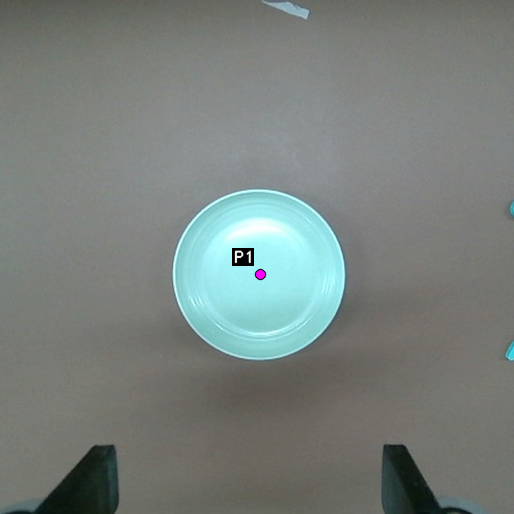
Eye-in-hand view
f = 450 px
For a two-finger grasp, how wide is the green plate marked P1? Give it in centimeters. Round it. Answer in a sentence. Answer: The green plate marked P1 is approximately 20 cm in width.
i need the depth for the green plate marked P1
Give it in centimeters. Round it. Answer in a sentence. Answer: The z-distance from the camera to the green plate marked P1 is 53 cm.
